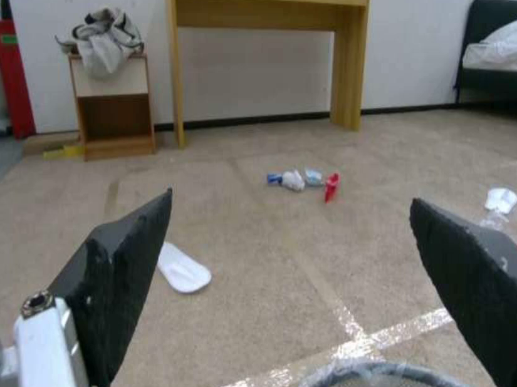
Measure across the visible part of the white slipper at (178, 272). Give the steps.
Real size ≈ 10.2 cm
Edge pixels: (170, 285), (190, 257)
Size in pixels = √((190 − 170)² + (285 − 257)²) = 34 px
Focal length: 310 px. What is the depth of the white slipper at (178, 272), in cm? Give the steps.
Distance = focal length × real size / size in pixels = 310 × 10.2 / 34 = 93.0 cm
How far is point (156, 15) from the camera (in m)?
2.097
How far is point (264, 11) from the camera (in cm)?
222.4
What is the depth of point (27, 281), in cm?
83.4
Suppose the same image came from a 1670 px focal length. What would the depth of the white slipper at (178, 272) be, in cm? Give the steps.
Distance = focal length × real size / size in pixels = 1670 × 10.2 / 34 = 501.0 cm
